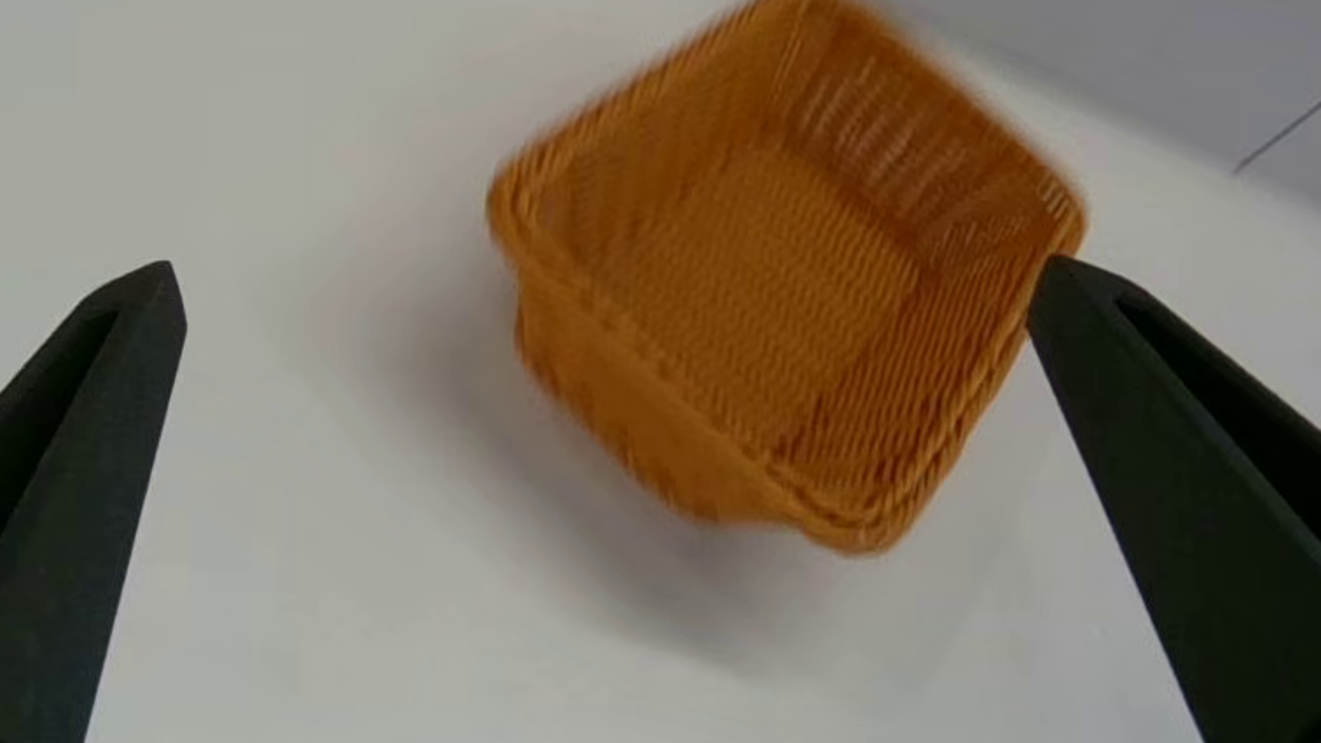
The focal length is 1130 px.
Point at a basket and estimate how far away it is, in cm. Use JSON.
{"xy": [788, 256], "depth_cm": 55.8}
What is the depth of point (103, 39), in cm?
46.6
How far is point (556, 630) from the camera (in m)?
0.42
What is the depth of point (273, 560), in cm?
38.9
